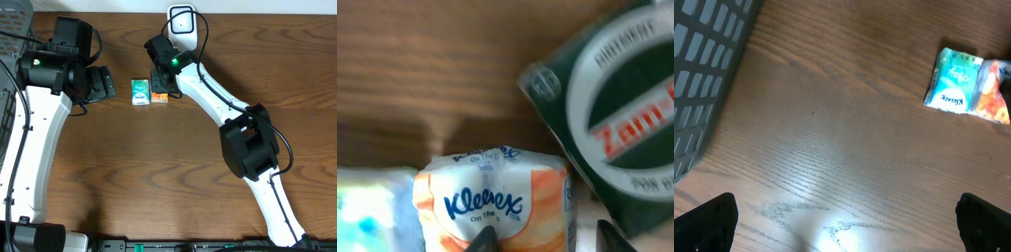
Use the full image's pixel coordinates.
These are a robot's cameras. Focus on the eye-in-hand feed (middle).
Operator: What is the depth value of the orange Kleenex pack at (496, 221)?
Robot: approx. 92 mm
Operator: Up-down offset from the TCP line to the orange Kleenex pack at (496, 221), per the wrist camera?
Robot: up: 11 mm
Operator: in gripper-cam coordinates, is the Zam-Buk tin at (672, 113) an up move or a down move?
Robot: up
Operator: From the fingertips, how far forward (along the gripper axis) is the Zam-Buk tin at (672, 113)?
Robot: approx. 5 mm
